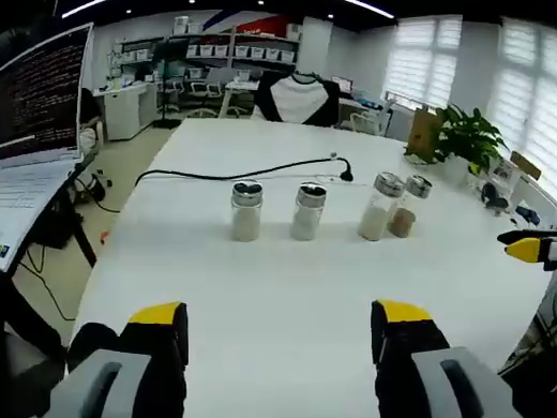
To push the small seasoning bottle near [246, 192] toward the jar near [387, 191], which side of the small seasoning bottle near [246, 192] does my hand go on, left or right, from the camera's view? Left
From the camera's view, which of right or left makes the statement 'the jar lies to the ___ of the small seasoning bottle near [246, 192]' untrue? Left
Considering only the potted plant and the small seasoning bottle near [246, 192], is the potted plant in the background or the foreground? The background
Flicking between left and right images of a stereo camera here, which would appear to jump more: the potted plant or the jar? The jar
